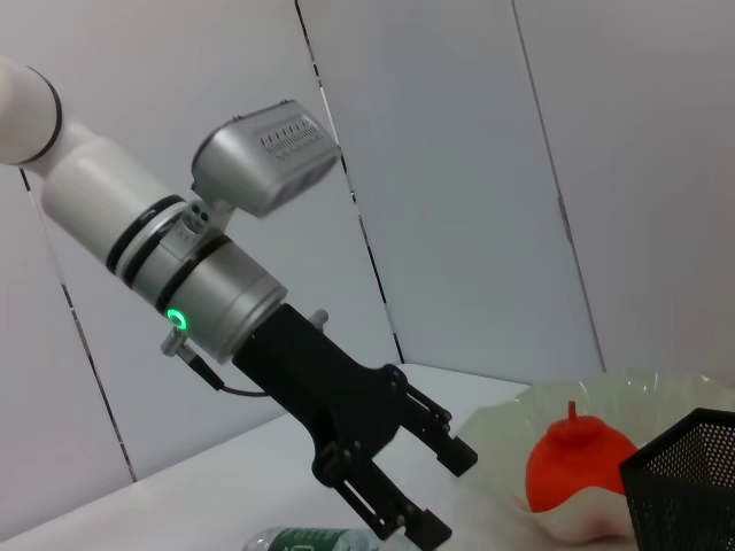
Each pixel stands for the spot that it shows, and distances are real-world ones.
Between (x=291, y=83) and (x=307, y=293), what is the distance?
0.29 m

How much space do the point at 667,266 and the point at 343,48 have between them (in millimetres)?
513

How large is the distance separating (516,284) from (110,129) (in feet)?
1.72

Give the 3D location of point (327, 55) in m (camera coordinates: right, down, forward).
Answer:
(-0.063, -0.298, 0.936)

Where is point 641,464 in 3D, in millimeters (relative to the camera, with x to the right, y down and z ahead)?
(132, 93, 348)

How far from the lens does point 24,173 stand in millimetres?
817

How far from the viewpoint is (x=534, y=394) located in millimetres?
623

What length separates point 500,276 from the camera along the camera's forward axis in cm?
77.1

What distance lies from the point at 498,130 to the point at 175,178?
1.400 feet

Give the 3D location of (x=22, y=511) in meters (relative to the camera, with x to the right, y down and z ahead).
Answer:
(-0.410, 0.273, 0.817)

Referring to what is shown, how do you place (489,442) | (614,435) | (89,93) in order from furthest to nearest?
(89,93) → (489,442) → (614,435)

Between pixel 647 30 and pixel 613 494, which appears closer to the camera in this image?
pixel 613 494

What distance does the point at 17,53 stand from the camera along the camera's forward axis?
0.81 m

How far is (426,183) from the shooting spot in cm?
83.4

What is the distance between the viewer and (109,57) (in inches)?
33.66

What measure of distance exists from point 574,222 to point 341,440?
369mm

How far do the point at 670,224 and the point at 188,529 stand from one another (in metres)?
0.52

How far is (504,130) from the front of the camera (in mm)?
690

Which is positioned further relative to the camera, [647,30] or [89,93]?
[89,93]

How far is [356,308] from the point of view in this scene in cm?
100.9

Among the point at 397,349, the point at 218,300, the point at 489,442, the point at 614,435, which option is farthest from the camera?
the point at 397,349

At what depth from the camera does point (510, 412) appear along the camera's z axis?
0.61 meters

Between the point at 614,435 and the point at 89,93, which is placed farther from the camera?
the point at 89,93
